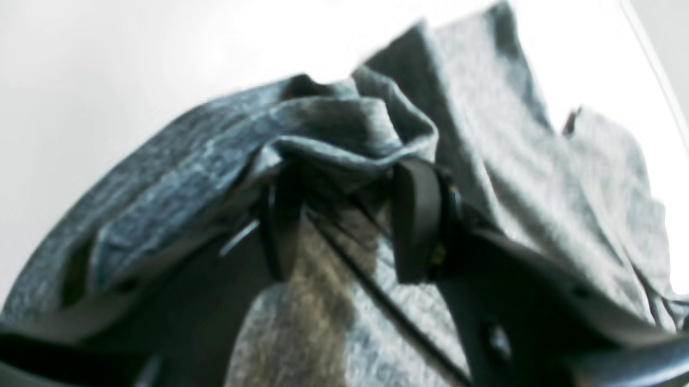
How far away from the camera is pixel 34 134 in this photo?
3.40 inches

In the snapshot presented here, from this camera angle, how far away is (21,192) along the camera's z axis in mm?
83

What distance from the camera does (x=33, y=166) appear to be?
0.279ft

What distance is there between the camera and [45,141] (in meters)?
0.087

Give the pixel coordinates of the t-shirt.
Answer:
(512, 178)

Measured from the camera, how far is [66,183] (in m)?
0.088

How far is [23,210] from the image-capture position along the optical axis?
0.273 ft
